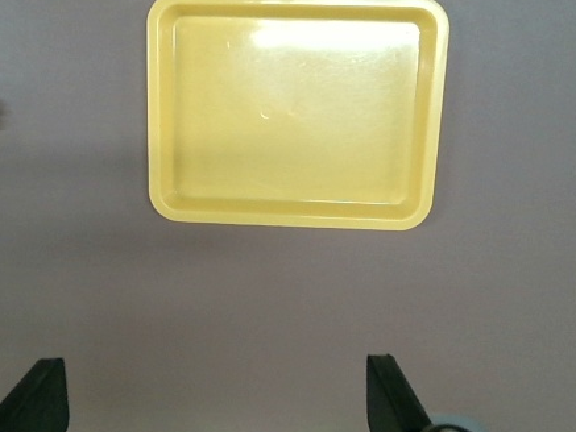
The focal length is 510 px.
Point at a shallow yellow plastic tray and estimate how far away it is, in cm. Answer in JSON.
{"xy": [295, 219], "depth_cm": 60.3}
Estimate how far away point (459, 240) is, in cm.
62.0
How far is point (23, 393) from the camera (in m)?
0.13
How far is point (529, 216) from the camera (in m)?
0.61
